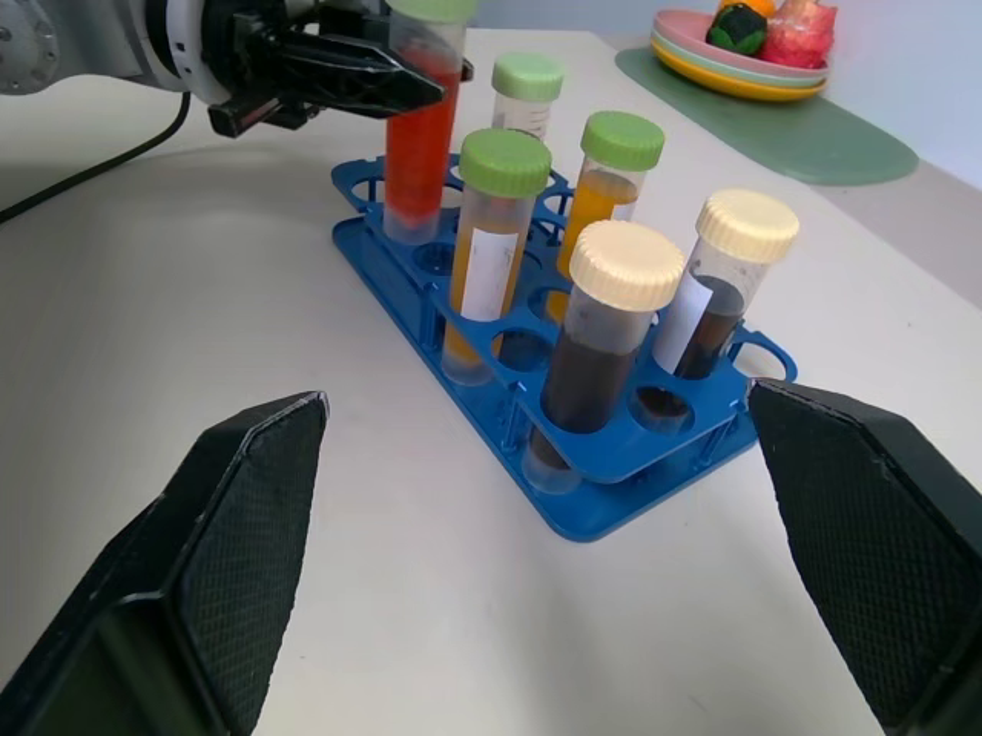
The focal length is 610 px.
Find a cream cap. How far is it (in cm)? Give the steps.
Pixel: (625, 264)
Opposite edges: (574, 248), (678, 283)
Span in pixels = √((678 − 574)² + (283 − 248)²) = 110 px
Physical span ≈ 3.2 cm
Distance from the camera = focal length × physical span / span in pixels = 610 × 3.2 / 110 = 17.7 cm
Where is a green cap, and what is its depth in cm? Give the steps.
Pixel: (625, 141)
Opposite edges: (585, 130), (659, 151)
Span in pixels = √((659 − 585)² + (151 − 130)²) = 77 px
Physical span ≈ 3.2 cm
Distance from the camera = focal length × physical span / span in pixels = 610 × 3.2 / 77 = 25.4 cm
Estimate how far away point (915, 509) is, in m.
0.064
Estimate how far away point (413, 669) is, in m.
0.199
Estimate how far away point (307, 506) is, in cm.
8.9
